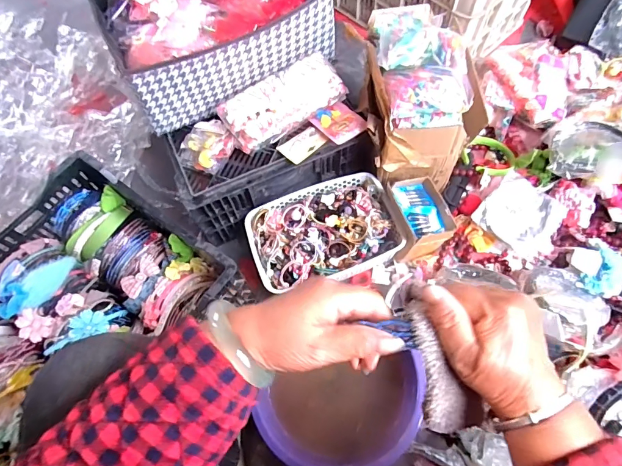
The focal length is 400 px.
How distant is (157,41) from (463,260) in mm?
719

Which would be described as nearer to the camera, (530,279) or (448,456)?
(448,456)

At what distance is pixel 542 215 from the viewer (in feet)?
2.712

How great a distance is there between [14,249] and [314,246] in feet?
1.815

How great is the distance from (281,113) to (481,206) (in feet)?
1.488

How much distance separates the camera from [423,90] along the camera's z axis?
2.187 feet

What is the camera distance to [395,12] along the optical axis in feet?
2.565

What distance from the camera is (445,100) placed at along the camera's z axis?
0.679 m

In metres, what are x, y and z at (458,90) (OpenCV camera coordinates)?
(0.255, -0.247, 0.684)

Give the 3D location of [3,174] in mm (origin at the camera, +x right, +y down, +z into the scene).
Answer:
(-686, -132, 881)

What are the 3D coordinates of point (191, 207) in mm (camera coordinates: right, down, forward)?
(-223, -48, 741)

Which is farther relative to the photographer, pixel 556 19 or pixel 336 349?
pixel 556 19

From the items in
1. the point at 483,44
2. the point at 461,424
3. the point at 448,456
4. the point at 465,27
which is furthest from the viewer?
the point at 483,44

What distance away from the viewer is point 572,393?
2.062 ft

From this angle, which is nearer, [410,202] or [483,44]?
[410,202]

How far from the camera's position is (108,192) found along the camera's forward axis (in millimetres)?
766

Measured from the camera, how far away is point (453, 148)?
72.6cm

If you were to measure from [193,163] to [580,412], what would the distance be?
683mm

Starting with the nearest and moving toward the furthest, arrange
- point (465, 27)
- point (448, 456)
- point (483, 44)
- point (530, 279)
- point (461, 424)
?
point (461, 424) → point (448, 456) → point (530, 279) → point (465, 27) → point (483, 44)

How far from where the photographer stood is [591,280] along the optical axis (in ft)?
2.506

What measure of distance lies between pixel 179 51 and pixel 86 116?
0.466 meters

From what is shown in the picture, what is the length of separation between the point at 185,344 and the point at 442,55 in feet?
2.043

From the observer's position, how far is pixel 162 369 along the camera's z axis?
0.877 feet
